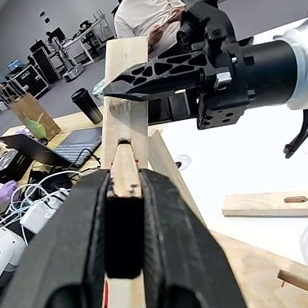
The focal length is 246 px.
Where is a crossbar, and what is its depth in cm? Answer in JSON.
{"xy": [125, 171], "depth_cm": 9.4}
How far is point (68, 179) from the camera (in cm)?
91.7
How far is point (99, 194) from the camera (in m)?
0.077
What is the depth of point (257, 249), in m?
0.366
